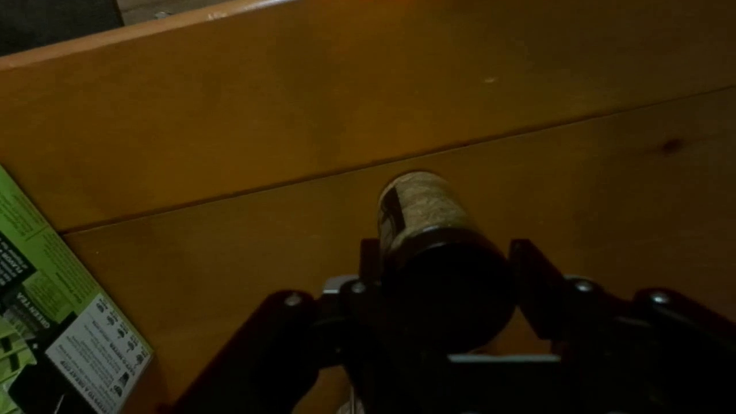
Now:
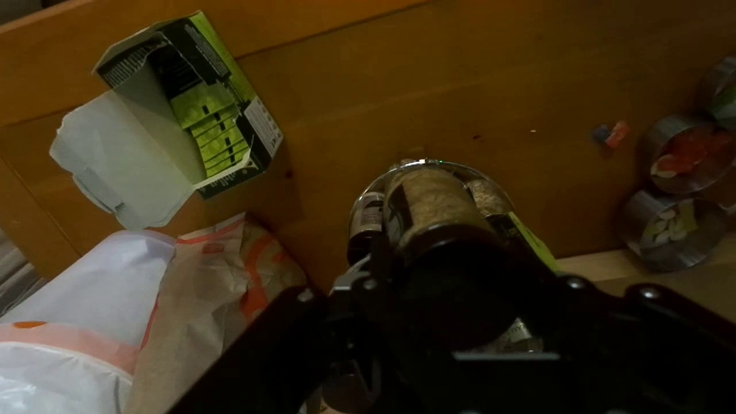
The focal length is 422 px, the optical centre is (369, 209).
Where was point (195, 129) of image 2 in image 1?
out of view
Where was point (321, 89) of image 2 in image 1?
[218, 281]
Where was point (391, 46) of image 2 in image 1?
[341, 221]
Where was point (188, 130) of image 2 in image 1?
out of view
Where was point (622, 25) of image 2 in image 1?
[698, 204]
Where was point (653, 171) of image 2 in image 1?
out of view
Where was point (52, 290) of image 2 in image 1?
out of view
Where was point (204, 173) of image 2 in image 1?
out of view
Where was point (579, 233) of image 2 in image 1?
out of view
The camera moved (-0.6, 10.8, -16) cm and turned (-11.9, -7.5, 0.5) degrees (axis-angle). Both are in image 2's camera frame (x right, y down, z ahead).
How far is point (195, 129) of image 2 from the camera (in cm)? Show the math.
Same point in image 1: out of view, so can't triangulate
Depth ≈ 40.2 cm
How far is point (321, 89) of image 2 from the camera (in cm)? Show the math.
Same point in image 1: (218, 281)
Lens distortion: small
Corrected for the turn = (218, 281) rotated by (11.9, 7.5, -0.5) degrees = (280, 193)
Parallax in y = 193 - 89 = 104 px
Pixels from centre = 193 - 209 = -16 px
Depth = (focal length × move down - pixels from centre × move ahead) / parallax = (422 × 10.8 - (-16) × (-16)) / 104 = (4557.6 - 256) / 104 = 4301.6 / 104 = 41.4 cm
